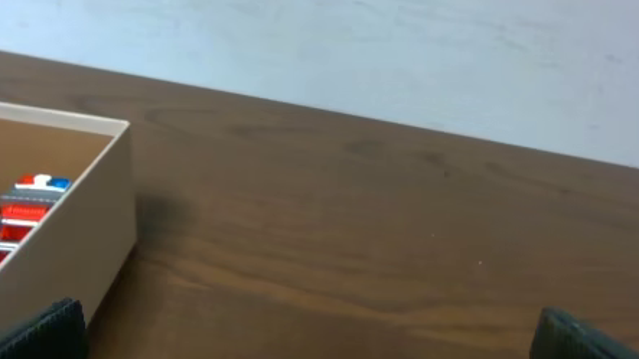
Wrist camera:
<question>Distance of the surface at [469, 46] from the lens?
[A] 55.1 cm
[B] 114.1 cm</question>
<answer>[A] 55.1 cm</answer>
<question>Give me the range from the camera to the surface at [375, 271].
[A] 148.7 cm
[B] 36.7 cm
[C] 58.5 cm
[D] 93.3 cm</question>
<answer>[B] 36.7 cm</answer>
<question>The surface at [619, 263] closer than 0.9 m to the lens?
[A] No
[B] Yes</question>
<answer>[B] Yes</answer>
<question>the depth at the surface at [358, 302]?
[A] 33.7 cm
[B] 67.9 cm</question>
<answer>[A] 33.7 cm</answer>
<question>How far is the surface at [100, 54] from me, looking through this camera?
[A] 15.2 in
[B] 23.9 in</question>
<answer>[B] 23.9 in</answer>
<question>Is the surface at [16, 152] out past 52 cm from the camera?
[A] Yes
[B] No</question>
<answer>[B] No</answer>
